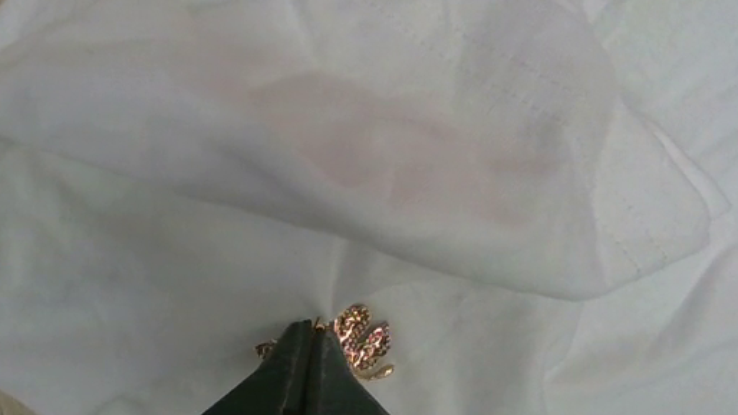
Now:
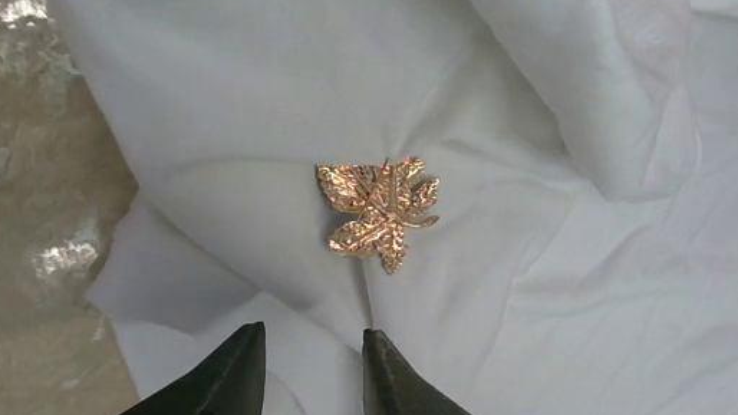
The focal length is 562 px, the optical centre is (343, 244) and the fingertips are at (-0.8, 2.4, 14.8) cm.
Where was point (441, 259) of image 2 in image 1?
[441, 387]
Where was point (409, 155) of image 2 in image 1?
[347, 306]
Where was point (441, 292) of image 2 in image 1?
out of view
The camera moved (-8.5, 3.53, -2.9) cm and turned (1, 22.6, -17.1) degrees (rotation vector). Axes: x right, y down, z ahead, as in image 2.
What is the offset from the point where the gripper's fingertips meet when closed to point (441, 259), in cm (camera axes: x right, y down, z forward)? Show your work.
Match in image 1: (441, 387)
Lens distortion: small
Corrected for the turn = (441, 387) rotated by (-1, -22.6, 17.1) degrees = (169, 390)
Shift in x = 169 - 441 = -272 px
Pixels from centre = 169 - 343 = -174 px
Depth = (focal length · move right - pixels from centre · move ahead) / shift = (562 · (-8.5) - (-174) · (-2.9)) / (-272) = (-4777 - 504.6) / (-272) = -5281.6 / (-272) = 19.4 cm
Right of the camera = (x - centre x) · depth / focal length = (441 - 343) · 19.4 / 562 = 3.4 cm
Down from the camera = (y - centre y) · depth / focal length = (259 - 244) · 19.4 / 562 = 0.5 cm
Offset = (right, down, depth) - fingertips = (3.4, 0.5, 19.4) - (-0.8, 2.4, 14.8) = (4.2, -1.9, 4.6) cm
Would closing now pinch that exact spot? no
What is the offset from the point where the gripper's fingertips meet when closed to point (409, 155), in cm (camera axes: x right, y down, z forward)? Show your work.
Match in image 1: (347, 306)
Lens distortion: small
Corrected for the turn = (347, 306) rotated by (-1, -22.6, 17.1) degrees = (94, 285)
Shift in x = 94 - 409 = -315 px
Pixels from centre = 94 - 343 = -249 px
Depth = (focal length · move right - pixels from centre · move ahead) / shift = (562 · (-8.5) - (-249) · (-2.9)) / (-315) = (-4777 - 722.1) / (-315) = -5499.1 / (-315) = 17.5 cm
Right of the camera = (x - centre x) · depth / focal length = (409 - 343) · 17.5 / 562 = 2.1 cm
Down from the camera = (y - centre y) · depth / focal length = (155 - 244) · 17.5 / 562 = -2.8 cm
Offset = (right, down, depth) - fingertips = (2.1, -2.8, 17.5) - (-0.8, 2.4, 14.8) = (2.9, -5.2, 2.7) cm
Would closing now pinch that exact spot? no
